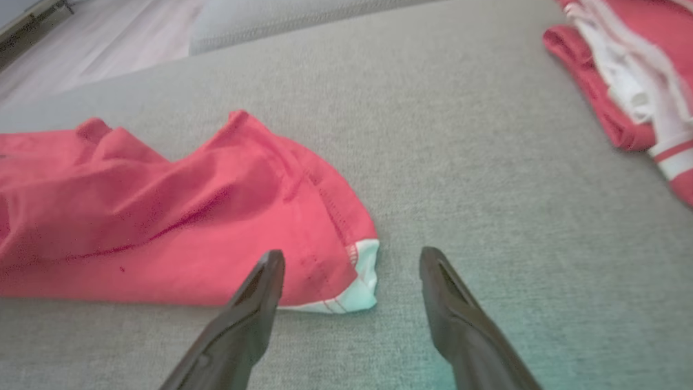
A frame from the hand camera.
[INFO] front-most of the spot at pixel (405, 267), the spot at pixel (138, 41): The spot at pixel (405, 267).
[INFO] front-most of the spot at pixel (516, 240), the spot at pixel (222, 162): The spot at pixel (516, 240).
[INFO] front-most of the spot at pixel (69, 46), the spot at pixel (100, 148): The spot at pixel (100, 148).
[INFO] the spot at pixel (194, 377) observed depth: 0.063 m.
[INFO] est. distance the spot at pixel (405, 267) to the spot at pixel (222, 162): 0.107 m.
